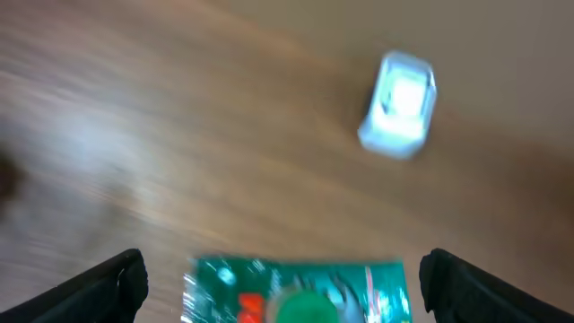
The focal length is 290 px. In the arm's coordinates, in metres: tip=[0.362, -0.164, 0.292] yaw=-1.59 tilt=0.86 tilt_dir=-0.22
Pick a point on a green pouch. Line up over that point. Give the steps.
Green pouch: at (242, 290)
Where the gripper would land: (235, 274)
Gap right in the picture ≈ 0.010 m
Gap up in the picture ≈ -0.019 m
Picture right, in the arm's axes = (cos(yaw), sin(yaw)) = (cos(-1.59), sin(-1.59)) = (-0.019, -1.000)
Picture up, in the arm's axes = (-sin(yaw), cos(yaw)) = (1.000, -0.019)
Move = gap right × picture right + gap up × picture up = 0.010 × (-0.019, -1.000) + (-0.019) × (1.000, -0.019) = (-0.019, -0.010) m
Target = tip + move = (0.362, -0.164) + (-0.019, -0.010) = (0.343, -0.174) m
Length of the move = √((-0.019)² + (-0.010)²) = 0.021 m
Lined up before moving (within 0.02 m)? 0.021 ≥ 0.02, so no
